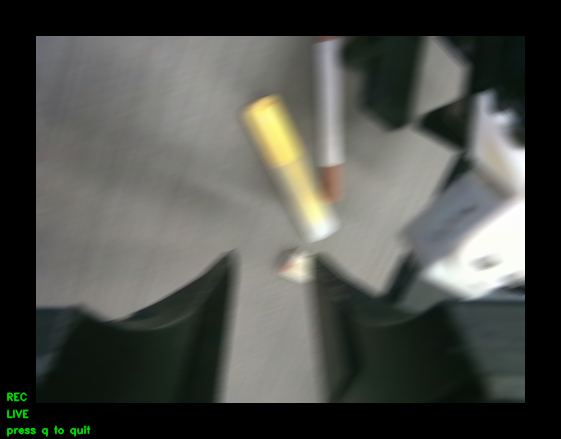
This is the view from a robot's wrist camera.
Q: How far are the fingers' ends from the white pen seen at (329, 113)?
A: Roughly 131 mm.
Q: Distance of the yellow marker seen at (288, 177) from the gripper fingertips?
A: The yellow marker seen at (288, 177) is 86 mm away.
